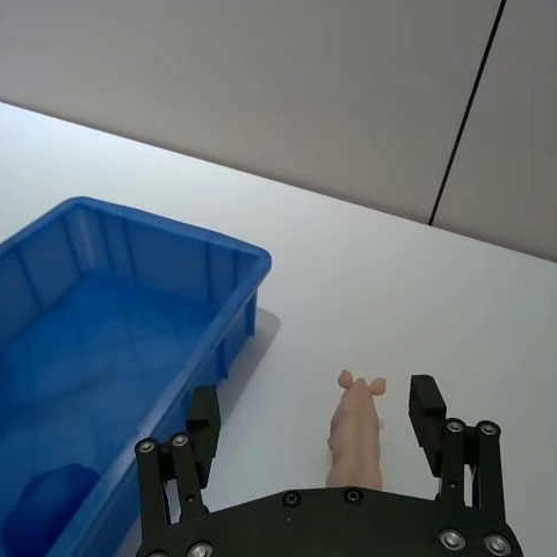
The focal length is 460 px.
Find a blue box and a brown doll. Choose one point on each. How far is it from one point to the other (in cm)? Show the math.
Blue box: at (77, 337), depth: about 35.1 cm
Brown doll: at (355, 426), depth: about 26.8 cm
Offset in the image plane: about 20.9 cm
Depth offset = 35.1 - 26.8 = 8.3 cm
Total distance = sqrt(offset in the image plane^2 + depth offset^2) = sqrt(20.9^2 + 8.3^2) = 22.5 cm
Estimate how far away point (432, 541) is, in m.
0.10
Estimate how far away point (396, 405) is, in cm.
33.9
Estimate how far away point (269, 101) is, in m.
0.53
